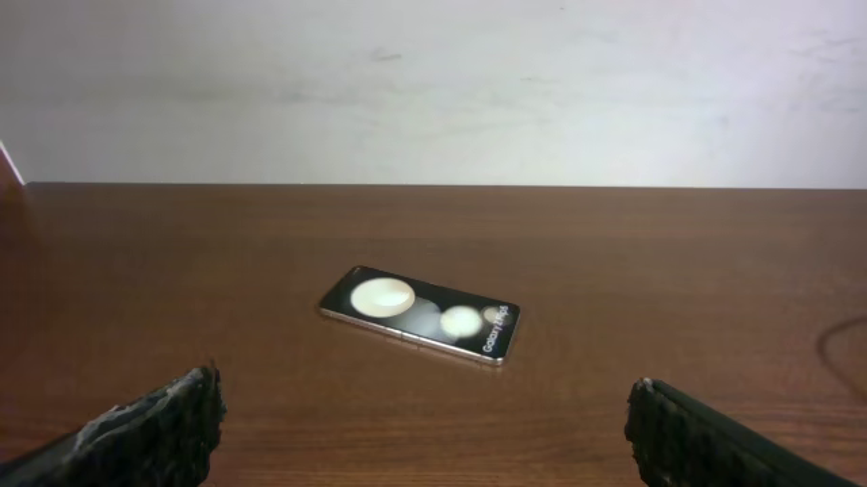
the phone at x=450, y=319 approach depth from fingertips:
0.234 m
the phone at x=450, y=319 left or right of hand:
Right
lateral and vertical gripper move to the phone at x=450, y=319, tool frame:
0.014 m to the right / 0.148 m down
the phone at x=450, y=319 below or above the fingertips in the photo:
Above
